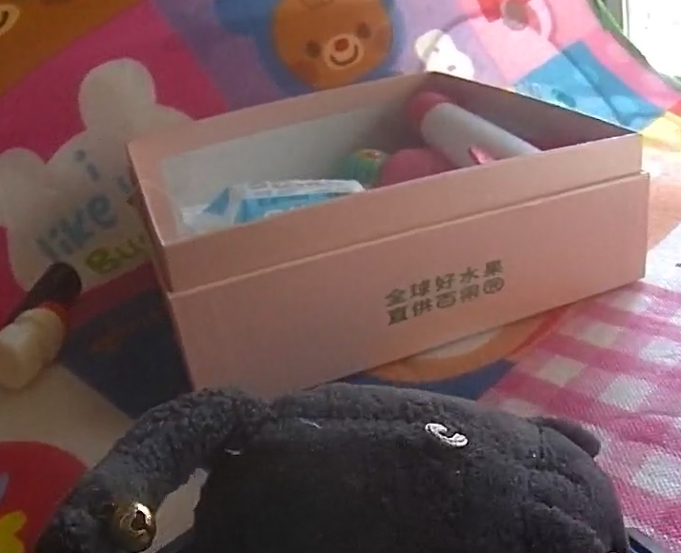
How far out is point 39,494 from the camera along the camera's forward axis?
22.7cm

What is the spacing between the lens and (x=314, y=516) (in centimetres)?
11.0

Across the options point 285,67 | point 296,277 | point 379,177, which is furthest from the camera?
point 285,67

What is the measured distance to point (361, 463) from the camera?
112 mm

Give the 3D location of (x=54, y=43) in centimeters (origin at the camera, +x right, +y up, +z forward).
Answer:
(-18.9, 15.7, 42.8)

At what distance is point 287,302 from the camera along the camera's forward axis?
9.52 inches

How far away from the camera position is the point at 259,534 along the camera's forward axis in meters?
0.11

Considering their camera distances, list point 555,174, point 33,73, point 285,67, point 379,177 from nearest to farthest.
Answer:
point 555,174
point 379,177
point 33,73
point 285,67

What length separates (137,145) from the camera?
0.39 metres

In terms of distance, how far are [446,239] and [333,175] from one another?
0.18 meters

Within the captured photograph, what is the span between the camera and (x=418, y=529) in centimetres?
10.6

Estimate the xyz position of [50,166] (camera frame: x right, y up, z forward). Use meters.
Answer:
(-0.180, 0.072, 0.417)

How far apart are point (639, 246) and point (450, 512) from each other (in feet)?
0.72

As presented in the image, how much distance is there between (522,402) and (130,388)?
0.15m

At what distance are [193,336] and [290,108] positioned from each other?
0.708ft

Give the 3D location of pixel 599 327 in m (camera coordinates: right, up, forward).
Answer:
(0.102, -0.019, 0.268)

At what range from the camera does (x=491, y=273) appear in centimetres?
26.6

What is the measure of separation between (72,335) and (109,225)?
0.11m

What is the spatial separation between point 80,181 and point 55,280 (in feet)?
0.30

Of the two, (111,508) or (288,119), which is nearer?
(111,508)

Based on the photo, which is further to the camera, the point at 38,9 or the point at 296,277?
the point at 38,9

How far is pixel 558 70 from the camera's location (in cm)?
54.6
